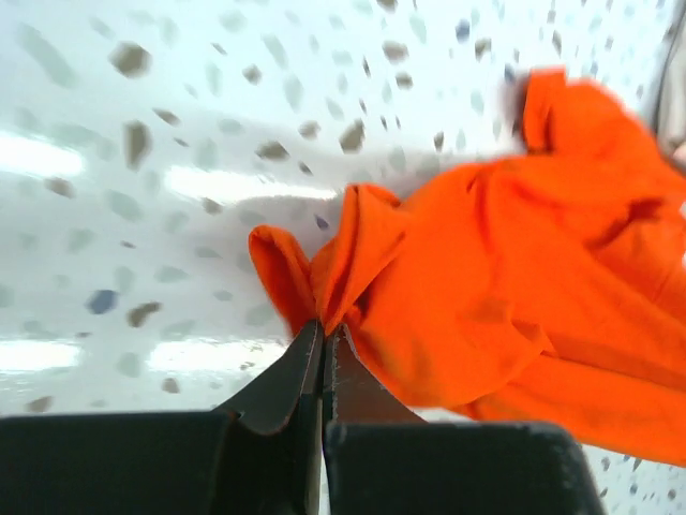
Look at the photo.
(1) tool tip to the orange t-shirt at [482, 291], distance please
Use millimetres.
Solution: 192
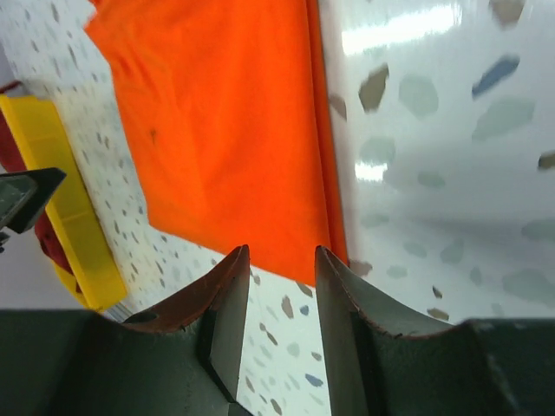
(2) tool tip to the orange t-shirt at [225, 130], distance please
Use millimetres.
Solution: 86
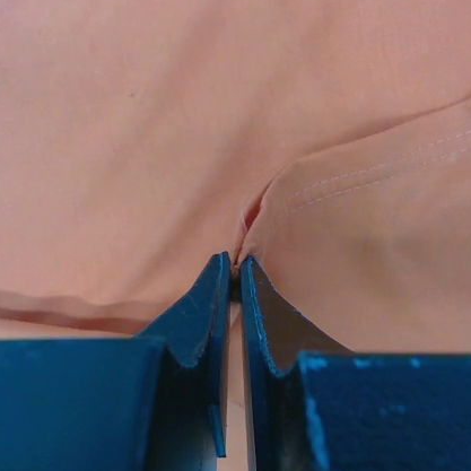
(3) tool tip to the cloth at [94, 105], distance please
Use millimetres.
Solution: 104
